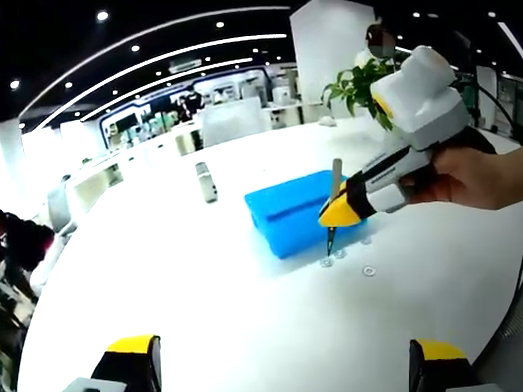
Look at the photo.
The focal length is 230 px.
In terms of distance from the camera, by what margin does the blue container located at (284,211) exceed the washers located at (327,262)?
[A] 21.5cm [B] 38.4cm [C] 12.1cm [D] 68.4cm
C
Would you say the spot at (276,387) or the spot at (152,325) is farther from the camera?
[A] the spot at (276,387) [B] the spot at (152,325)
B
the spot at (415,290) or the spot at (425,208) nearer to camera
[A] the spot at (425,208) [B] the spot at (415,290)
B
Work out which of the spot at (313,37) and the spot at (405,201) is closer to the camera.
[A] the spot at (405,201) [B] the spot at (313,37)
A
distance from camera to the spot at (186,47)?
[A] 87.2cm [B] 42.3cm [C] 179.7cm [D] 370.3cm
D
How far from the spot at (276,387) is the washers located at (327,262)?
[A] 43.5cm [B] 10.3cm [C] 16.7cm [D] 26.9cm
C
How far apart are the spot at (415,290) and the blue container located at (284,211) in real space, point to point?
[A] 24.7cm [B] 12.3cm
A
